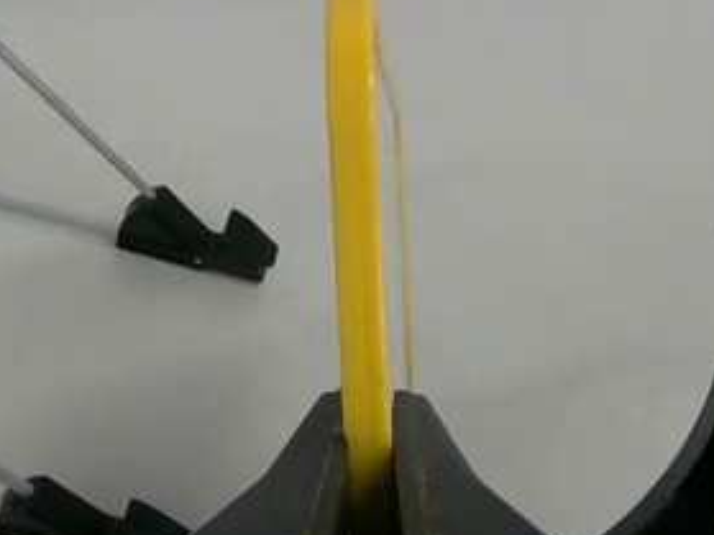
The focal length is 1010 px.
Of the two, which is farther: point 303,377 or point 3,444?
point 303,377

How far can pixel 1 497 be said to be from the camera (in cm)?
39.3

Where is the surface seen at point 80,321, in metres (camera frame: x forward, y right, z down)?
(0.451, -0.123, 0.024)

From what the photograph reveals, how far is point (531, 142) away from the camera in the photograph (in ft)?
1.94

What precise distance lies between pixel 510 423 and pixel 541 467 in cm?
2.5

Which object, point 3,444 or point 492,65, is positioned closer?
point 3,444

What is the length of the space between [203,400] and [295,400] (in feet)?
0.14

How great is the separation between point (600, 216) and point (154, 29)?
272mm

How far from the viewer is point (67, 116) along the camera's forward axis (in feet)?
1.68

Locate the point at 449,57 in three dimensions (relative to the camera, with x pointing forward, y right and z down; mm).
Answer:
(618, 57, -128)

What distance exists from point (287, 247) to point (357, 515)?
391mm

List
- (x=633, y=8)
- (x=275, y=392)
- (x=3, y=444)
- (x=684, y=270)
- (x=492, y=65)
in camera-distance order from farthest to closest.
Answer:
(x=633, y=8) → (x=492, y=65) → (x=684, y=270) → (x=275, y=392) → (x=3, y=444)

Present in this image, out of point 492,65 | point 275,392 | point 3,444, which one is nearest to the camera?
point 3,444

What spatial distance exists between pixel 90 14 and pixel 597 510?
1.240ft

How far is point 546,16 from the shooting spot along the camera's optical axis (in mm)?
668

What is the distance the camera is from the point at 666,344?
0.52 meters

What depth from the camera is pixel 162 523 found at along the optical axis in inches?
14.96

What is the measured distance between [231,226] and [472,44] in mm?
243

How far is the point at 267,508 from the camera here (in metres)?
0.10

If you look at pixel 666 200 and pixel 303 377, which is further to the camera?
pixel 666 200

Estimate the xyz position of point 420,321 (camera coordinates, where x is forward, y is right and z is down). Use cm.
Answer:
(49.5, 3.2, 2.7)

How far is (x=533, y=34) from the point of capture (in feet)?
2.14

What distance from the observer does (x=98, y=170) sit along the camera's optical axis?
0.50 metres
